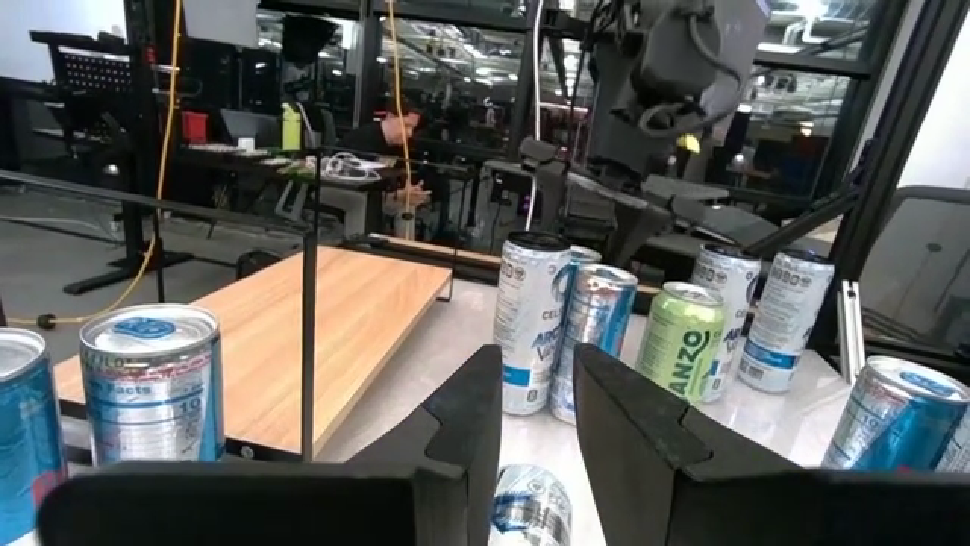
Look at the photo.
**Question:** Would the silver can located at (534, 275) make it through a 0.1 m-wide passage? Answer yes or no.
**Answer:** yes

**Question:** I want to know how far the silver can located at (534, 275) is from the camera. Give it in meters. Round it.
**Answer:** 0.38 m

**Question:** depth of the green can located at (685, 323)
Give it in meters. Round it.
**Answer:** 0.43 m

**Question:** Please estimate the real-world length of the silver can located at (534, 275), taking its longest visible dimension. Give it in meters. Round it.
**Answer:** 0.16 m

